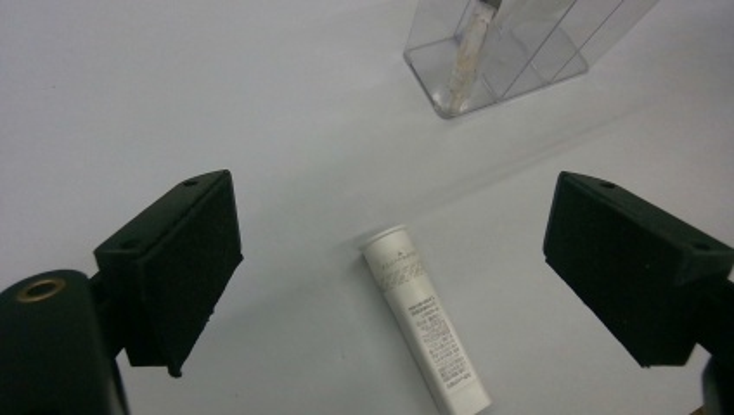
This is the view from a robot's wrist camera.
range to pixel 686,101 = 26.9 cm
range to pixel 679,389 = 19.4 cm
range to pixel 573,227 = 9.1 cm
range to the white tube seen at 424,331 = 16.8 cm
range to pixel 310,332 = 18.1 cm
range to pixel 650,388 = 19.3 cm
